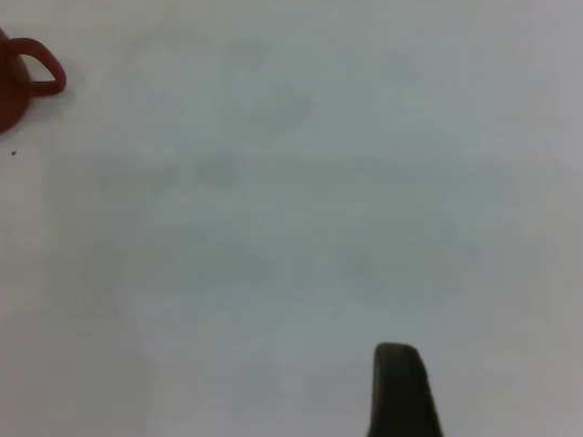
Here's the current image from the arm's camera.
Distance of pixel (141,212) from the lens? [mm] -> 537 millimeters
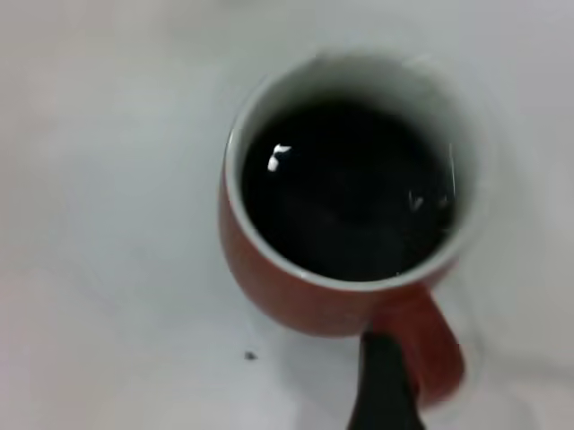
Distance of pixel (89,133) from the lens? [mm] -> 266 millimeters
